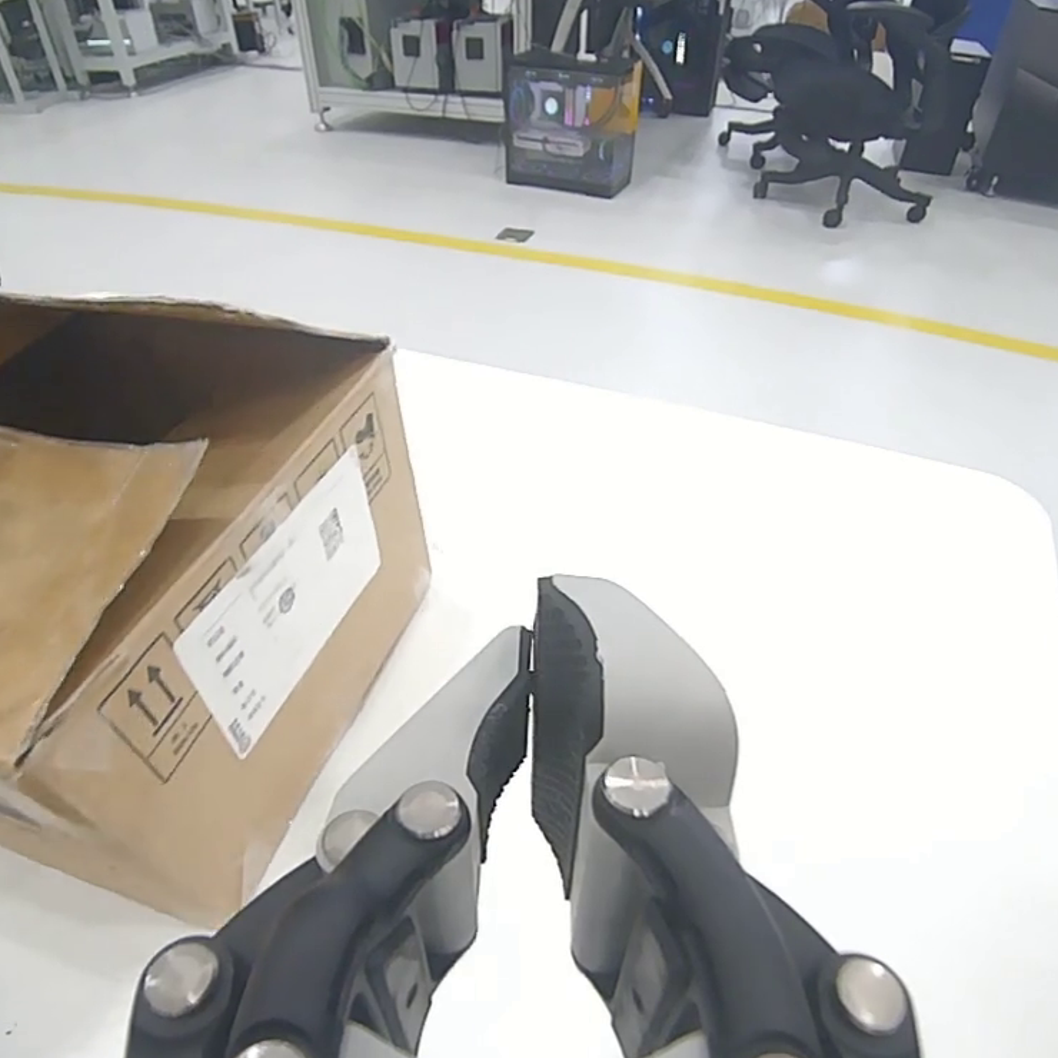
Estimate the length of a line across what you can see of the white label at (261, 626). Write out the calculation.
Actual span ≈ 12.3 cm
Edge pixels: (207, 705), (363, 482)
Span in the image = √((363 − 207)² + (705 − 482)²) = 272 px
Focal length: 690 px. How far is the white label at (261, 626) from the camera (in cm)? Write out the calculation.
Depth = focal length × actual span / span in the image = 690 × 12.3 / 272 = 31.2 cm
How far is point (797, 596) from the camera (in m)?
0.45
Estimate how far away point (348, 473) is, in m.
0.31
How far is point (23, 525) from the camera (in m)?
0.24
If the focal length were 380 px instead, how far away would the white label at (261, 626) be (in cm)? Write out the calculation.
Depth = focal length × actual span / span in the image = 380 × 12.3 / 272 = 17.2 cm
